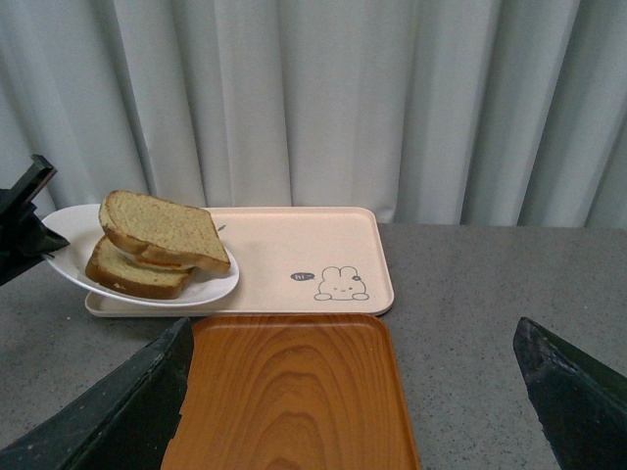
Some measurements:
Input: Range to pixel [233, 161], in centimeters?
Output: Depth: 61.4 centimeters.
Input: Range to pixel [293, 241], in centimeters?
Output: Depth: 60.2 centimeters.
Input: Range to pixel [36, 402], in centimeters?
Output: Depth: 36.7 centimeters.
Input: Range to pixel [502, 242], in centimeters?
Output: Depth: 60.1 centimeters.
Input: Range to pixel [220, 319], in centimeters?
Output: Depth: 45.0 centimeters.
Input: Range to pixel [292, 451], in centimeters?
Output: Depth: 32.0 centimeters.
